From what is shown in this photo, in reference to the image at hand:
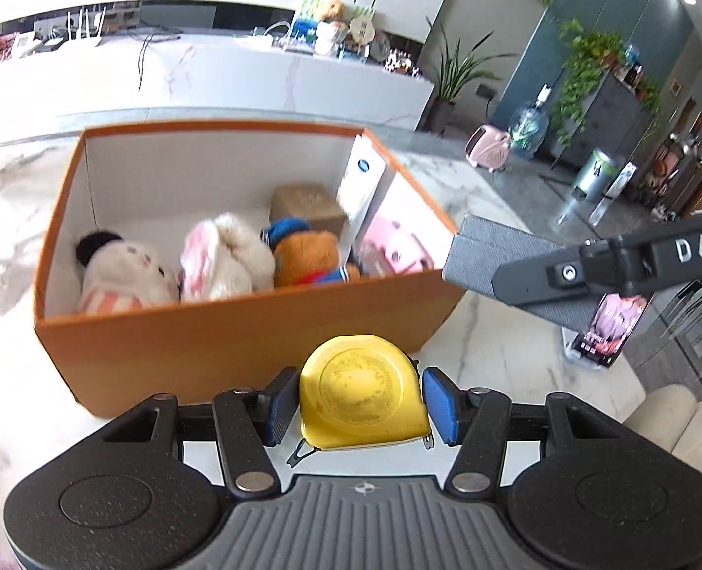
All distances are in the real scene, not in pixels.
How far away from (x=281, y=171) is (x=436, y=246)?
0.605 feet

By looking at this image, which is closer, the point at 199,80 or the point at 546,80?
the point at 199,80

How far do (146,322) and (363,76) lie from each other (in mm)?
1771

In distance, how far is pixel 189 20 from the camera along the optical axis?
1310 millimetres

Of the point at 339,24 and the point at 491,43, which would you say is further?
the point at 491,43

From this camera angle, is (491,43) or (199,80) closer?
(199,80)

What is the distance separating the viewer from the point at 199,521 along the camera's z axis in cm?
4.7

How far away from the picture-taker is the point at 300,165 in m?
0.379

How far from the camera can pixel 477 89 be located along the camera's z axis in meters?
2.117

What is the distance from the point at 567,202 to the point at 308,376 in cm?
253.4

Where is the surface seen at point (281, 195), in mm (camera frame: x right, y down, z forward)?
(-71, -91, 367)

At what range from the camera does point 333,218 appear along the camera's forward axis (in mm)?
369

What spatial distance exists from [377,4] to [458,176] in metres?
1.494

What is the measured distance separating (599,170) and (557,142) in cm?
40.3

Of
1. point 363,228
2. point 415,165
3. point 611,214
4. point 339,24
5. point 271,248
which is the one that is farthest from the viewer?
point 611,214

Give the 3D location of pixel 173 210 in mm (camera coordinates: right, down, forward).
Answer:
(-187, -78, 350)

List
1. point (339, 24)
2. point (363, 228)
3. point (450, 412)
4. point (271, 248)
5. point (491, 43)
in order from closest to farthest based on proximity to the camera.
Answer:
point (450, 412), point (271, 248), point (363, 228), point (339, 24), point (491, 43)

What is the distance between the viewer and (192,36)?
1.300 meters

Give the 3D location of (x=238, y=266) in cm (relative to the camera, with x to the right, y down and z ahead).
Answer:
(-7.8, -1.3, 24.6)

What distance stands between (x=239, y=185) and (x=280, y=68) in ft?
4.556

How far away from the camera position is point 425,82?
171.0 centimetres

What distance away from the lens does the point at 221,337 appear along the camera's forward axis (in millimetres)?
198

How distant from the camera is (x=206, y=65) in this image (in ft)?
4.237
